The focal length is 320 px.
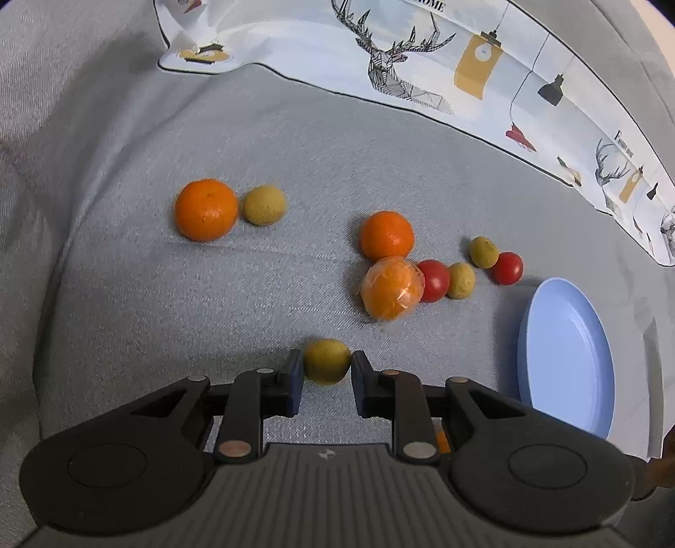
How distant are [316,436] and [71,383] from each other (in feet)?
0.481

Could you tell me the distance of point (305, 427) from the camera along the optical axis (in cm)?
16.8

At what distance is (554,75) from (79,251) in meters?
0.703

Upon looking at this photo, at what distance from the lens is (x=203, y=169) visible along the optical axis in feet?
0.683

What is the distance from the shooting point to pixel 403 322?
218 millimetres

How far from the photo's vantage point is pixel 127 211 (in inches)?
6.98

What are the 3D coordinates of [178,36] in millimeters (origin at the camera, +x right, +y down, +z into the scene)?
(-157, -256, 222)

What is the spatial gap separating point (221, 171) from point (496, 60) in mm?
477

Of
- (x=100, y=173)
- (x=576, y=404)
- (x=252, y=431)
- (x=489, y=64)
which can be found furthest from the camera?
(x=489, y=64)

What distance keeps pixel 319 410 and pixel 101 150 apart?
251 mm

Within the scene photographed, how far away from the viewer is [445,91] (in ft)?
1.268

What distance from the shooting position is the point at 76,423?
4.56 inches

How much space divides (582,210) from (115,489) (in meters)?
0.638

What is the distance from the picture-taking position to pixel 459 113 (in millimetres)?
376

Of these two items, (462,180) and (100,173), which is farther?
(462,180)

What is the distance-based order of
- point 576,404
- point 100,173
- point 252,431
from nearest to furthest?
point 252,431, point 100,173, point 576,404

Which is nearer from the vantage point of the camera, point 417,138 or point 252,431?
point 252,431

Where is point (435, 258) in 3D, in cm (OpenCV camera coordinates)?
(8.9, -2.1, 25.4)

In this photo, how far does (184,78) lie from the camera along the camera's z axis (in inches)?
9.53

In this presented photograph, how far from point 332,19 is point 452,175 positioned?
281mm

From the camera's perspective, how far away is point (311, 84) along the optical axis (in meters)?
0.290

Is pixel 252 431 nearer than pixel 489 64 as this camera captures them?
Yes

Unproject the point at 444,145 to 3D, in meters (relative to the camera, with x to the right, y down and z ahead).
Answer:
(0.134, -0.160, 0.326)
